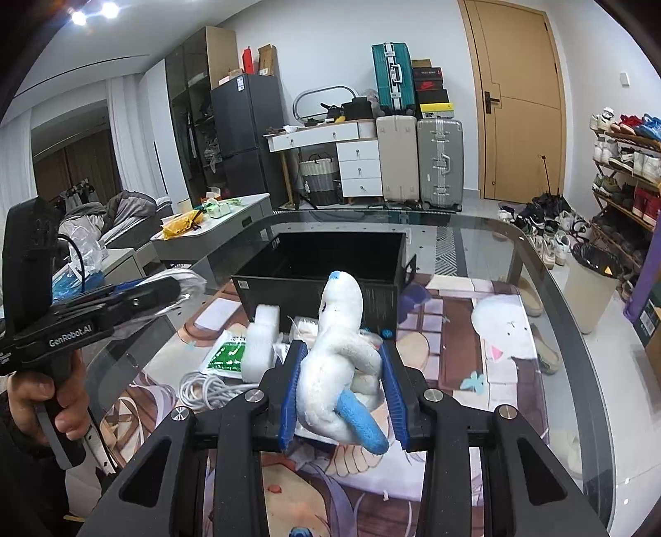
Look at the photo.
Comparing the surface at (x=333, y=172) with the printed mat seen at (x=475, y=371), the nearer to the camera is the printed mat seen at (x=475, y=371).
From the camera's viewpoint, the closer of the surface at (x=370, y=370) and the surface at (x=425, y=103) is the surface at (x=370, y=370).
As for the surface at (x=355, y=143) and the surface at (x=341, y=495), the farther away is the surface at (x=355, y=143).
